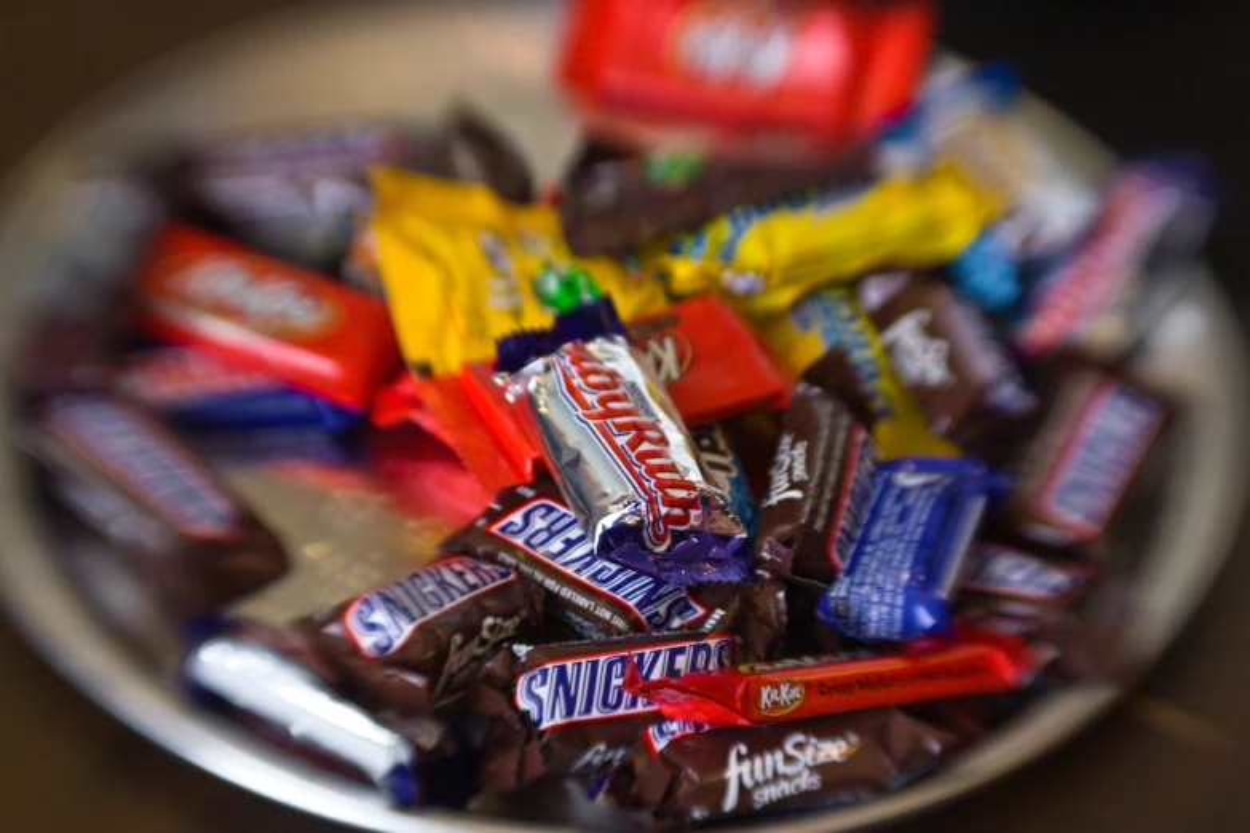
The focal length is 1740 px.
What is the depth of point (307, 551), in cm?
42.8
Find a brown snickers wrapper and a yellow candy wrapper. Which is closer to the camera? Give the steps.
Brown snickers wrapper: at (773, 766), depth ~ 37.2 cm
Yellow candy wrapper: at (827, 238), depth ~ 45.5 cm
Comparison: 37.2 < 45.5
Answer: brown snickers wrapper
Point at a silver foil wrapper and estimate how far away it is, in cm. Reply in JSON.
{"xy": [631, 465], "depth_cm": 38.2}
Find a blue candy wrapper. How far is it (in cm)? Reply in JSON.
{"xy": [224, 393], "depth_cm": 45.1}
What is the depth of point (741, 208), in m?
0.455
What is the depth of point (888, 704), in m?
0.384
